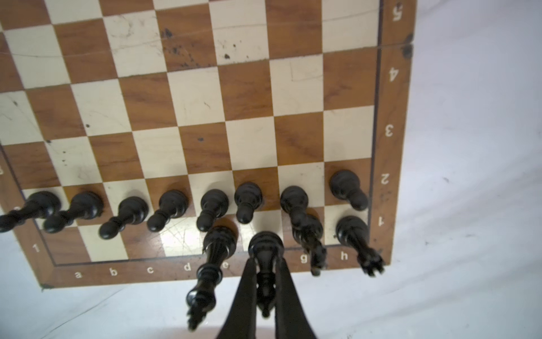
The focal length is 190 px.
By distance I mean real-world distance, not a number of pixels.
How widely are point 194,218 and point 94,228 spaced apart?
0.212 ft

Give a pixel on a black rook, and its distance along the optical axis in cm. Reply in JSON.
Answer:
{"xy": [351, 230], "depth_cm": 10.4}

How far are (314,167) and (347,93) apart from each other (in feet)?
0.13

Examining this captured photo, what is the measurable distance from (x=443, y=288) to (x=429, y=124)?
0.12 metres

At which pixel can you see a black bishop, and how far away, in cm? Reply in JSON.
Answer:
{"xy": [265, 245], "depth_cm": 10.0}

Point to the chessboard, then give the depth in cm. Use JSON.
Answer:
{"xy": [205, 102], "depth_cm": 9.8}

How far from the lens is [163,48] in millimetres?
91

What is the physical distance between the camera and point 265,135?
0.331 ft

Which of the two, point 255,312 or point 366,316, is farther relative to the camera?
point 366,316

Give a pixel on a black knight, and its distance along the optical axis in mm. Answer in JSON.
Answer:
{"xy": [310, 232], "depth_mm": 99}

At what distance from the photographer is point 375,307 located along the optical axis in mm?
150

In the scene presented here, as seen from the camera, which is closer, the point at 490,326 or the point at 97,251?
the point at 97,251

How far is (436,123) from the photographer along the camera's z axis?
112 mm

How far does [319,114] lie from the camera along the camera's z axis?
9.8cm

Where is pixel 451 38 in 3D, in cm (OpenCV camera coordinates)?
(10.0, -6.0, 10.1)

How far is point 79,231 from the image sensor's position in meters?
0.12

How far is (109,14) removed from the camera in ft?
0.29

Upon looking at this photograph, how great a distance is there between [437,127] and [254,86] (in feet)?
0.36

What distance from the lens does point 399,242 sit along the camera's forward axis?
0.13m

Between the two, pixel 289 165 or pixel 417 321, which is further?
pixel 417 321

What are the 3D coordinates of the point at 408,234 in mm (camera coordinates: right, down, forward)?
(101, 48, 132)
